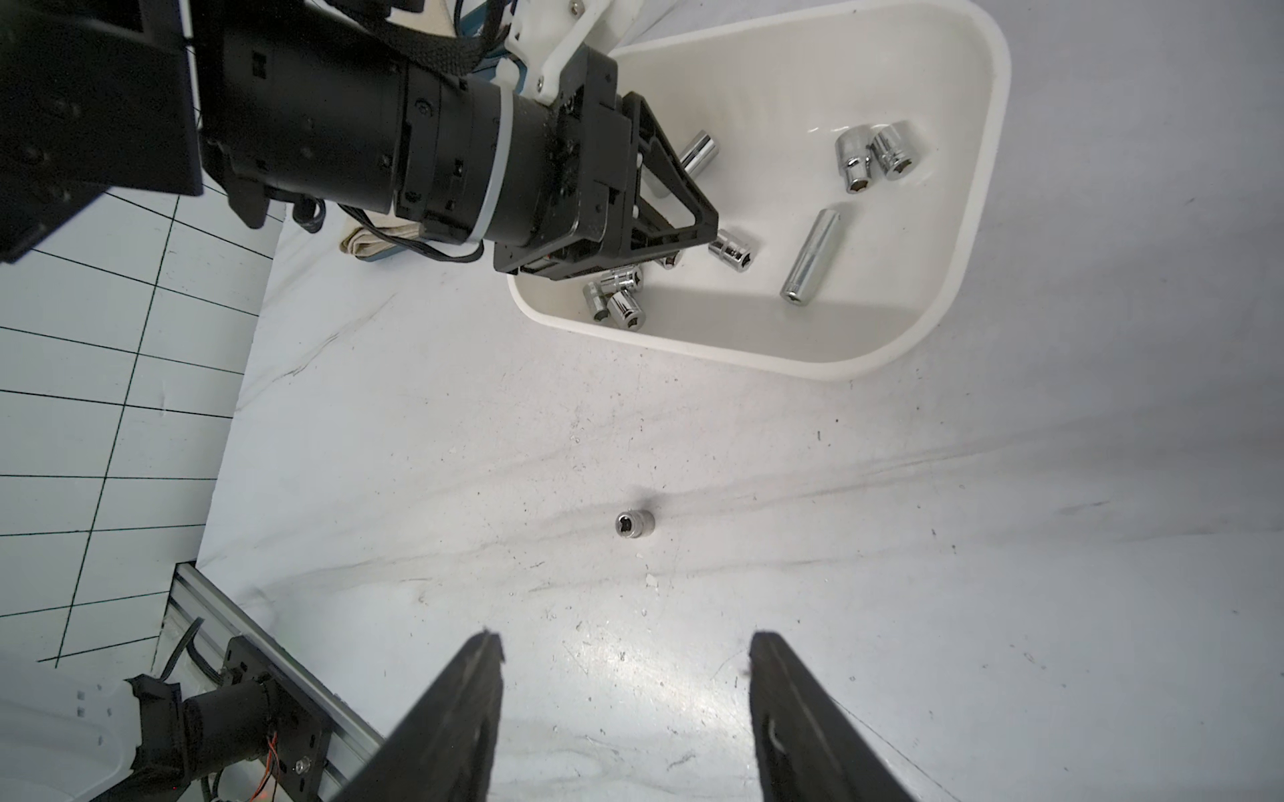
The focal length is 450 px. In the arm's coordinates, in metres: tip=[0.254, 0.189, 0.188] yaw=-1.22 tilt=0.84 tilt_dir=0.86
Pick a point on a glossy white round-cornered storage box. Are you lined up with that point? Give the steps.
Glossy white round-cornered storage box: at (800, 55)
Going straight down, the gripper lands at: (781, 575)
Error right in the image ≈ 0.037 m
Error up in the image ≈ 0.247 m
Image right, in the arm's axes = (cos(yaw), sin(yaw)) = (cos(-1.22), sin(-1.22)) = (0.344, -0.939)
Image up, in the arm's axes = (-sin(yaw), cos(yaw)) = (0.939, 0.344)
Move = error right × image right + error up × image up = 0.037 × (0.344, -0.939) + 0.247 × (0.939, 0.344) = (0.245, 0.050) m
Goal = tip + move = (0.254, 0.189) + (0.245, 0.050) = (0.499, 0.239) m
Length of the move = √(0.245² + 0.050²) = 0.250 m
Lined up (within 0.02 m)? 0.250 ≥ 0.02, so no
